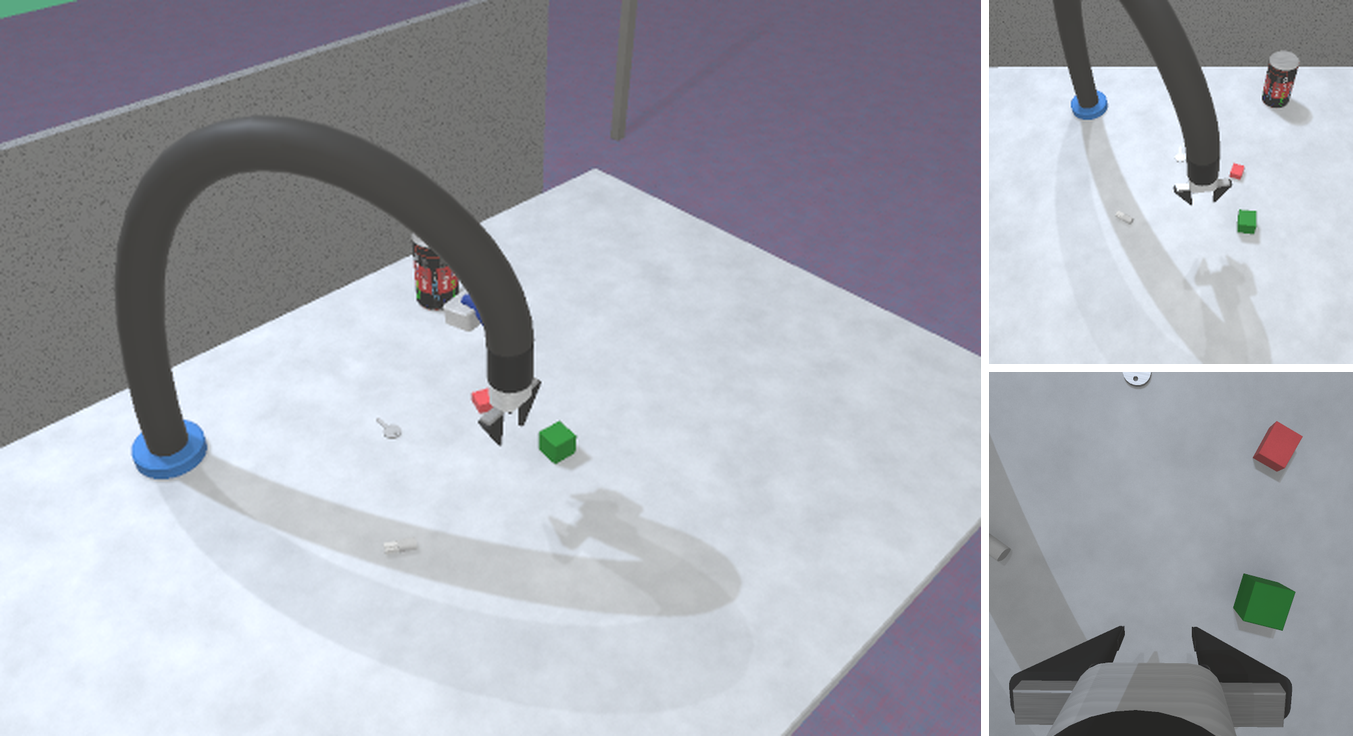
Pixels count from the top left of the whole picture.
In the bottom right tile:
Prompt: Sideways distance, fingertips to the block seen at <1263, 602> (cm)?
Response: 8 centimetres to the right

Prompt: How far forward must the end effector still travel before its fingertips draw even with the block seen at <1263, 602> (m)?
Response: ~0.06 metres

